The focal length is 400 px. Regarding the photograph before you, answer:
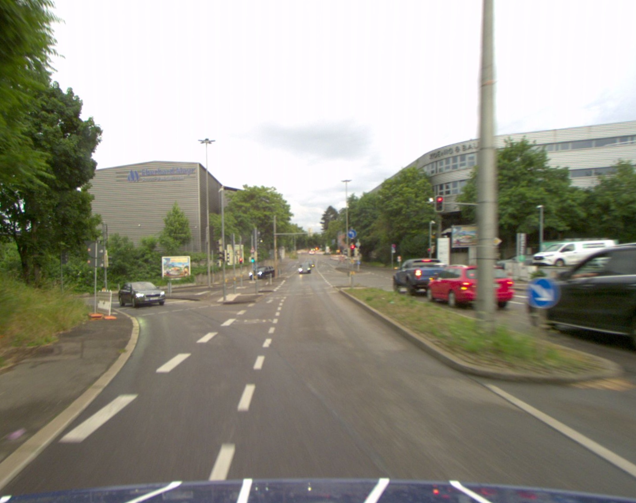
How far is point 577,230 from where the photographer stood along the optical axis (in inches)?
2148

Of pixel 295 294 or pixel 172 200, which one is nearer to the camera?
pixel 295 294

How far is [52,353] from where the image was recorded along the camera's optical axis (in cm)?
776

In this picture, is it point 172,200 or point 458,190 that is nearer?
point 172,200

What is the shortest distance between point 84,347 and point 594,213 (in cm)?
5730

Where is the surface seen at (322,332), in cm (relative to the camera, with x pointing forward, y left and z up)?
(1028, -3, -204)

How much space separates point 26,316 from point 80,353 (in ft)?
9.77

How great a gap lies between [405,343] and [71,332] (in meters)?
9.27

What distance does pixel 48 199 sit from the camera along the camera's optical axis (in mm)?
18960

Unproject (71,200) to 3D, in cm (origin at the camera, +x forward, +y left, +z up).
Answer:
(2105, 1409, 297)

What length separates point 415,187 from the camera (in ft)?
202

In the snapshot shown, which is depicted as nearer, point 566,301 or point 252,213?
point 566,301

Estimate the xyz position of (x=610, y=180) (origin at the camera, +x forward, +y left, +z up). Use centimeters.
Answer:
(5735, -3480, 847)

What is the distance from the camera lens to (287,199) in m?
71.0

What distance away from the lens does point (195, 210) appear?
185ft

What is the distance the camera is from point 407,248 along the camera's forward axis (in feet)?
200

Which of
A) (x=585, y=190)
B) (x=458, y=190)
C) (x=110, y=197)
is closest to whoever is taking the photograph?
(x=585, y=190)

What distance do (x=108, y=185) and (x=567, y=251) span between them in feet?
180

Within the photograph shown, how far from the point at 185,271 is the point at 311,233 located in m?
16.5

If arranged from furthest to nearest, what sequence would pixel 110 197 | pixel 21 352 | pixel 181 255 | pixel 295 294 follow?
pixel 110 197 → pixel 181 255 → pixel 295 294 → pixel 21 352

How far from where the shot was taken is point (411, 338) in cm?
864

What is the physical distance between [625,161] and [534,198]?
487 inches

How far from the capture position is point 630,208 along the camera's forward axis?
50.1 m
